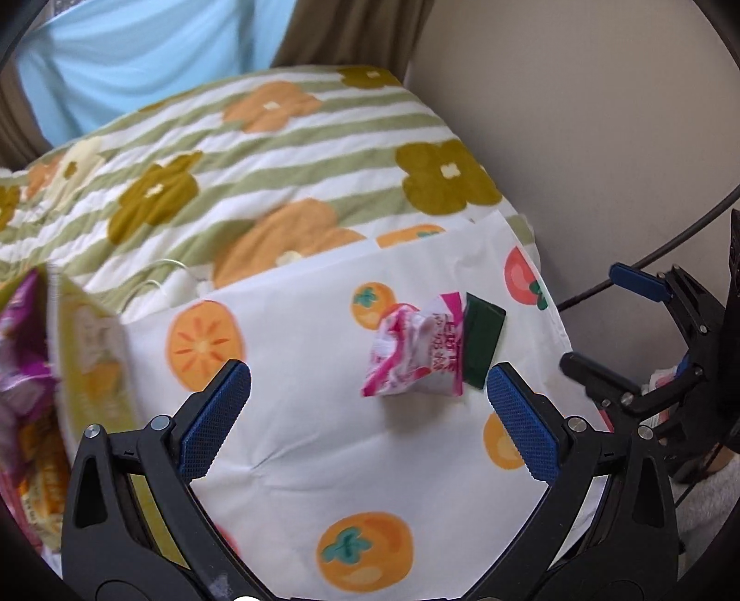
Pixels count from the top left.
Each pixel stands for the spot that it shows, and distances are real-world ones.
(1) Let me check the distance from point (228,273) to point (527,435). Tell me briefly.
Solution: The straight-line distance between point (228,273) and point (527,435) is 499 mm.
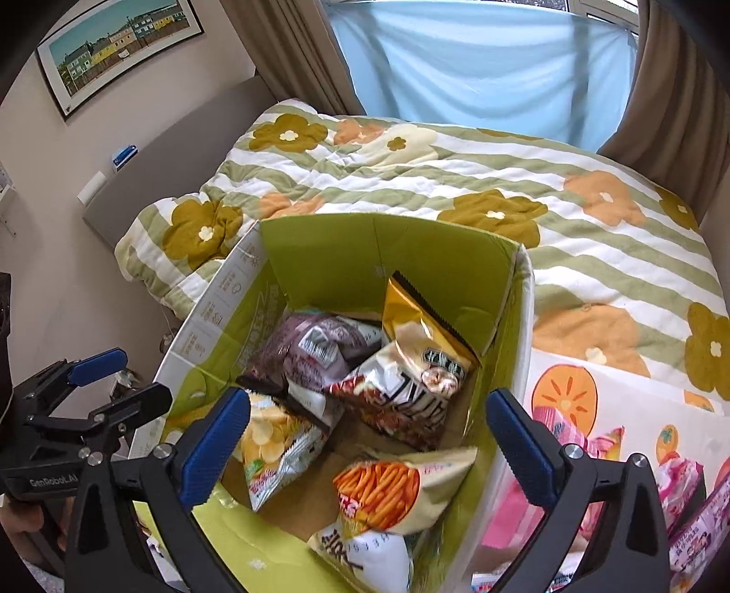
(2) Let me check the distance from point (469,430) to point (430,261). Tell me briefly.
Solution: The straight-line distance between point (469,430) and point (430,261) is 147 mm.
